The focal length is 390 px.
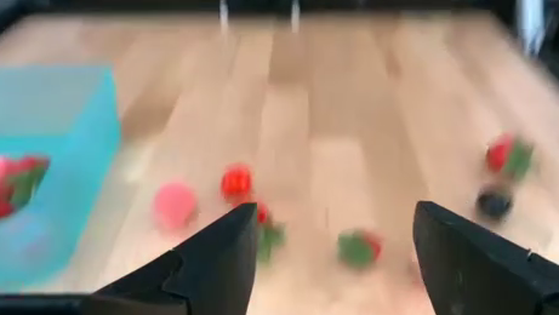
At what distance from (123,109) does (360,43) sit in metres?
0.314

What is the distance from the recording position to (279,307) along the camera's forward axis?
0.239 m

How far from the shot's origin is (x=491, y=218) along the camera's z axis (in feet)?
0.939

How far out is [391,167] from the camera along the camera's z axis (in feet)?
1.099

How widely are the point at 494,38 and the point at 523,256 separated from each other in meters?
0.562

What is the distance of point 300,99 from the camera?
421 millimetres

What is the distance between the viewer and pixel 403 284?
0.248m

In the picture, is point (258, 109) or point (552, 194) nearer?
point (552, 194)

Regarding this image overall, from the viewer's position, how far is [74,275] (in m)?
0.261

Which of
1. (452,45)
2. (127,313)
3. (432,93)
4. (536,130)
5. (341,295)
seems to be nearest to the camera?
(127,313)

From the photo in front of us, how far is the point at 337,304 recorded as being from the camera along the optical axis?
23.9 centimetres

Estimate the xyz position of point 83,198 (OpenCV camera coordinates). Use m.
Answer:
(-0.145, 0.030, 0.298)

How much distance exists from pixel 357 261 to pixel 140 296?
0.690 ft

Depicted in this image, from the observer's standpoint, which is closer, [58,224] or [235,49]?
[58,224]

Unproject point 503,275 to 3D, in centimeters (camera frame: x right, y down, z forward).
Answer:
(3.8, 2.0, 6.5)

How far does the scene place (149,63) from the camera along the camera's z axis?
1.617 ft

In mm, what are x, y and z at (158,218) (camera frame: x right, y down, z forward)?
(-90, 46, 299)

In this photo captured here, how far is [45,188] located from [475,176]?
31.9cm

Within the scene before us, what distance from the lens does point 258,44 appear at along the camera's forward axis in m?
0.530

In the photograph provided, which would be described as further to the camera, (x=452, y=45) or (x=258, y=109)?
(x=452, y=45)

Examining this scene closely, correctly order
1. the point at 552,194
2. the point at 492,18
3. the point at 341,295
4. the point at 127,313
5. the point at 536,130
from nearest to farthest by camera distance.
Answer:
the point at 127,313, the point at 341,295, the point at 552,194, the point at 536,130, the point at 492,18

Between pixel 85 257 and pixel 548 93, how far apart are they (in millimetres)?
480

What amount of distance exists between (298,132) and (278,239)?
0.465ft
